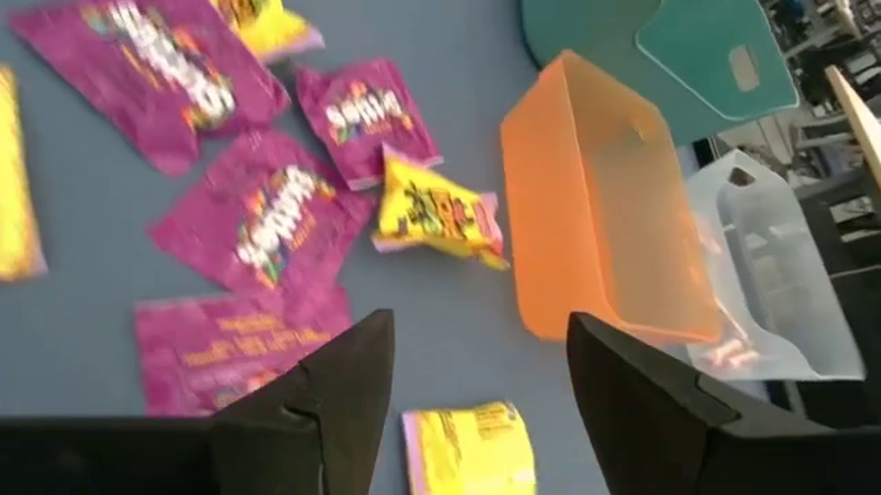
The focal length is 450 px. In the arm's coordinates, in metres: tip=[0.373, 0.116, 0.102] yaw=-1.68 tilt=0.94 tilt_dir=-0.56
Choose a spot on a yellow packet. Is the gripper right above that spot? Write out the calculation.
Yellow packet: at (470, 448)
Spot straight below the gripper: (334, 387)
Error right in the picture ≈ 0.069 m
Error up in the picture ≈ -0.023 m
Picture right, in the arm's axes = (cos(yaw), sin(yaw)) = (cos(-1.68), sin(-1.68)) = (-0.109, -0.994)
Picture up, in the arm's axes = (-sin(yaw), cos(yaw)) = (0.994, -0.109)
Move = error right × picture right + error up × picture up = 0.069 × (-0.109, -0.994) + (-0.023) × (0.994, -0.109) = (-0.030, -0.066) m
New position = tip + move = (0.373, 0.116) + (-0.030, -0.066) = (0.343, 0.050) m
Length of the move = √((-0.030)² + (-0.066)²) = 0.072 m
Lined up (within 0.02 m)? 0.072 ≥ 0.02, so no
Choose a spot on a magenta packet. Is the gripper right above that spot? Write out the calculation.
Magenta packet: at (355, 101)
Spot straight below the gripper: (334, 387)
Error right in the picture ≈ -0.010 m, ignoring height (the point only appears right of the landing spot because of the viewpoint)
Error up in the picture ≈ 0.151 m
Picture right, in the arm's axes = (cos(yaw), sin(yaw)) = (cos(-1.68), sin(-1.68)) = (-0.109, -0.994)
Picture up, in the arm's axes = (-sin(yaw), cos(yaw)) = (0.994, -0.109)
Move = error right × picture right + error up × picture up = -0.010 × (-0.109, -0.994) + 0.151 × (0.994, -0.109) = (0.151, -0.007) m
New position = tip + move = (0.373, 0.116) + (0.151, -0.007) = (0.524, 0.109) m
Length of the move = √(0.151² + (-0.007)²) = 0.151 m
Lined up (within 0.02 m)? 0.151 ≥ 0.02, so no
